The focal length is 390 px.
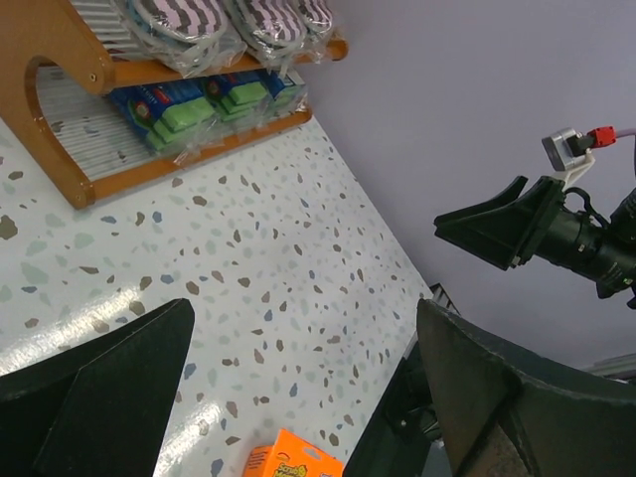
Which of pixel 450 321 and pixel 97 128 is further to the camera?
pixel 97 128

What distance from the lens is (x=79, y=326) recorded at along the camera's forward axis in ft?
1.20

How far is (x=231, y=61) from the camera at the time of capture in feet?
1.31

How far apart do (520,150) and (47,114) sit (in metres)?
0.73

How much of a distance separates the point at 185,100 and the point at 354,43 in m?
0.44

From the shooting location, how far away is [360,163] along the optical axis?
2.842 ft

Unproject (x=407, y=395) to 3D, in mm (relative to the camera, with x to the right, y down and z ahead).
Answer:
(138, 254, 640)

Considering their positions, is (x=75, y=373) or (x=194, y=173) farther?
(x=194, y=173)

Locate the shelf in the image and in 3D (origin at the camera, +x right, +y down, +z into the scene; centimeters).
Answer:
[60,119], at (-30.3, -14.0, 43.8)

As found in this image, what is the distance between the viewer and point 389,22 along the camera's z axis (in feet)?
2.38

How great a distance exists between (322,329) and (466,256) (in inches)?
16.57

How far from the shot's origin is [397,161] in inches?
32.56

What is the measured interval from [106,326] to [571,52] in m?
0.77

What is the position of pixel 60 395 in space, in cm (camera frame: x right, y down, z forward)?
(-5.0, 2.9, 7.2)

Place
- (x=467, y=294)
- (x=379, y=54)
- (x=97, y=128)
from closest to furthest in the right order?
(x=97, y=128) → (x=379, y=54) → (x=467, y=294)

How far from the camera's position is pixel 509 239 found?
1.285ft

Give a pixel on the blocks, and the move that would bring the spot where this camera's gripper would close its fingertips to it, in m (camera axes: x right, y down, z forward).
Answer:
(179,104), offset (-0.165, -0.188, 0.313)

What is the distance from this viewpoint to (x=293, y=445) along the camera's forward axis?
0.42 metres

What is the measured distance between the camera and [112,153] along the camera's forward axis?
0.47 metres
